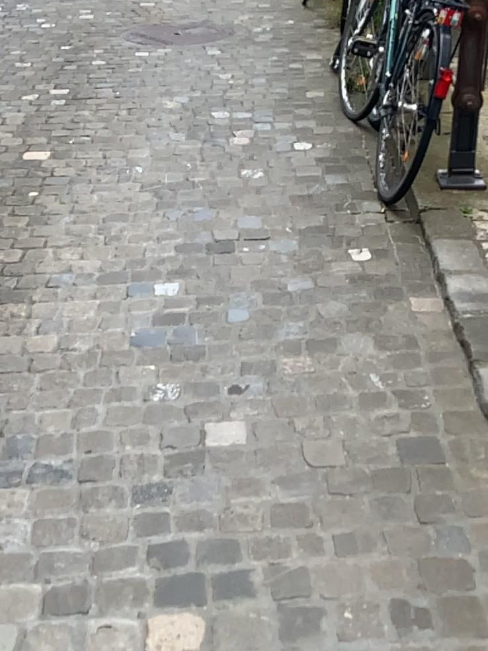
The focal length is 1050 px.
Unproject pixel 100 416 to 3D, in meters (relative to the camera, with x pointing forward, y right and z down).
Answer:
(2.59, -0.35, 0.22)

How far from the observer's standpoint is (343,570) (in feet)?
6.82

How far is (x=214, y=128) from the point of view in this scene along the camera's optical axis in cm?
461

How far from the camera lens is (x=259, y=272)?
328cm

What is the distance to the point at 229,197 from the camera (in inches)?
151

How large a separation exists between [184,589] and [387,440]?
650 millimetres

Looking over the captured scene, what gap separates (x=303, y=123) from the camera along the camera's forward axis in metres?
4.66

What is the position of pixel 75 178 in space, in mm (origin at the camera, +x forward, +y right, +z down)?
(4061, -656, -573)

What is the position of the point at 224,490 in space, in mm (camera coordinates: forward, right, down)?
(2317, -42, 353)

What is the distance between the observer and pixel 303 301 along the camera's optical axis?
10.2ft

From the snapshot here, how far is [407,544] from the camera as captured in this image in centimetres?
213

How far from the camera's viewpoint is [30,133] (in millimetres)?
4585

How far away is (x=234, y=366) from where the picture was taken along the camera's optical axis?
2.79 metres
